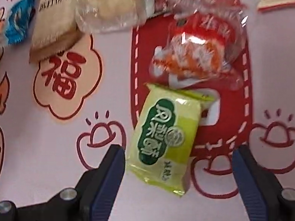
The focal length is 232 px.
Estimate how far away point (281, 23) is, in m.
0.179
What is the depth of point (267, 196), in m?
0.075
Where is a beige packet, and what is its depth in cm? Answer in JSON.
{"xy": [54, 10], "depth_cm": 21.0}
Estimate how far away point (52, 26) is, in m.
0.203
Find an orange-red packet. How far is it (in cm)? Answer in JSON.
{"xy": [196, 52], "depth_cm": 15.2}
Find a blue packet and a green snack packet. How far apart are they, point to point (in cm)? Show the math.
Blue packet: pixel (18, 19), depth ~ 20.7 cm
Green snack packet: pixel (163, 135), depth ~ 15.0 cm
Offset in the image plane ~ 20.2 cm
Depth offset = 20.7 - 15.0 = 5.7 cm
Straight-line distance = sqrt(offset in the image plane**2 + depth offset**2) = sqrt(20.2**2 + 5.7**2) = 21.0 cm
